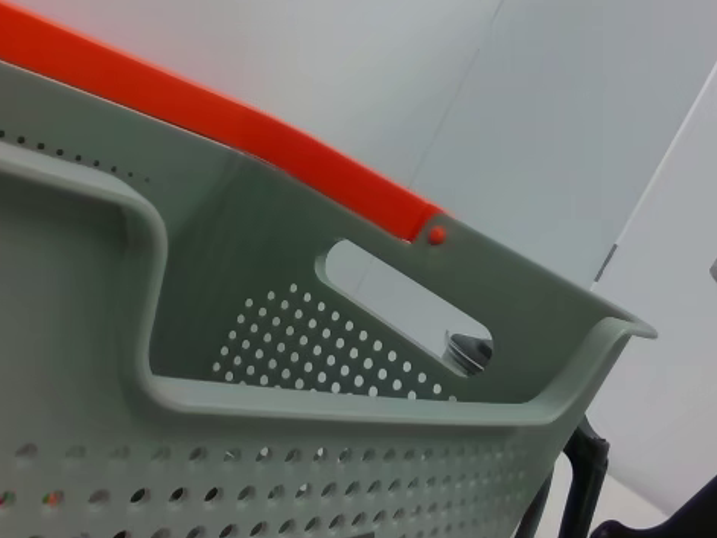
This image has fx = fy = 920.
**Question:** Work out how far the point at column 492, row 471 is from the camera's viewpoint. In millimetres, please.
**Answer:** Roughly 317 mm.

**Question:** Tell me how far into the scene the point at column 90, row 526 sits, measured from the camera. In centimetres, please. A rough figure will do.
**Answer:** About 19 cm.

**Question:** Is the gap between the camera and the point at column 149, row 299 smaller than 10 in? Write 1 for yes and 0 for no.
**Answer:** 1

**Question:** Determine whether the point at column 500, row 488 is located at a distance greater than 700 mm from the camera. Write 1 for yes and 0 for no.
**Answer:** 0

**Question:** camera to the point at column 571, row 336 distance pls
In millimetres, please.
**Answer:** It's roughly 395 mm from the lens.

